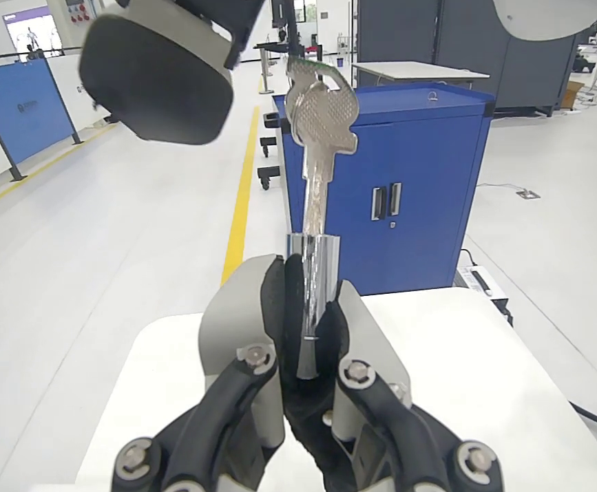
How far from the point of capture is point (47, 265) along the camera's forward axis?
1945 millimetres

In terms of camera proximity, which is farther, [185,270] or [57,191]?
[57,191]

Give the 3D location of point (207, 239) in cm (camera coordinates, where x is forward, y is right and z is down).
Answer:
(205.1, -55.5, -4.0)

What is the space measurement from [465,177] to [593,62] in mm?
6139

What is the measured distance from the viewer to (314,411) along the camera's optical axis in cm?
10.1

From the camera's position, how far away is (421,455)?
62 millimetres

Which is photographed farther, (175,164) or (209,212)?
(175,164)

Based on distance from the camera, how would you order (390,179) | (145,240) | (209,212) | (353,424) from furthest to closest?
1. (209,212)
2. (145,240)
3. (390,179)
4. (353,424)

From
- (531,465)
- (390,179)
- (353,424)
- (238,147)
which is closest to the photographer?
(353,424)

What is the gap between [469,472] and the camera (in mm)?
62

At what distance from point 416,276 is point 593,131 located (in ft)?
12.496

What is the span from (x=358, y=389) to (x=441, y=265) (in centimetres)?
125.7

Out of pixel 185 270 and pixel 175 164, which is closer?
pixel 185 270

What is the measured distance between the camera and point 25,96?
3740mm

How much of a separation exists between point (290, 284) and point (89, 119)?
580.5 centimetres

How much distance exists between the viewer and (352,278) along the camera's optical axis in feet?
3.983

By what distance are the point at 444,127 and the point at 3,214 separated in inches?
131.34

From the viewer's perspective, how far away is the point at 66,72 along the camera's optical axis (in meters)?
4.425

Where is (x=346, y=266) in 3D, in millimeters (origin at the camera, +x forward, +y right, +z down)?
(1185, 173, 75)

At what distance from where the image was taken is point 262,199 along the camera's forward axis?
2.500 meters

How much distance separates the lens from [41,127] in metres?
3.912

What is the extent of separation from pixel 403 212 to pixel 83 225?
2266 millimetres

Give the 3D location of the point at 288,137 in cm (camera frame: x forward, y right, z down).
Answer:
(96.8, -2.7, -30.1)
